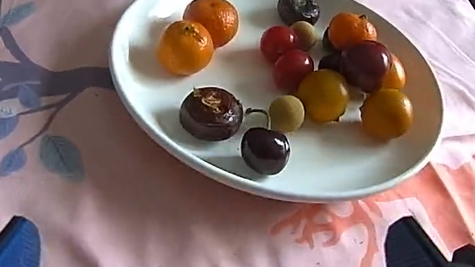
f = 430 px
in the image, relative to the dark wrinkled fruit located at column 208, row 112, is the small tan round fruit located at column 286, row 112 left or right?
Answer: right
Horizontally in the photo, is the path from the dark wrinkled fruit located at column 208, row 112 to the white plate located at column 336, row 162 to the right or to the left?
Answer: right
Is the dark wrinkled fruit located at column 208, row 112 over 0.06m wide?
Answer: no
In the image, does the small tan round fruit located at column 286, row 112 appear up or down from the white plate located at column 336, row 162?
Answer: up
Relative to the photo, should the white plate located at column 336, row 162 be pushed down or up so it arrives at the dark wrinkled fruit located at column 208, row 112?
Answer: up
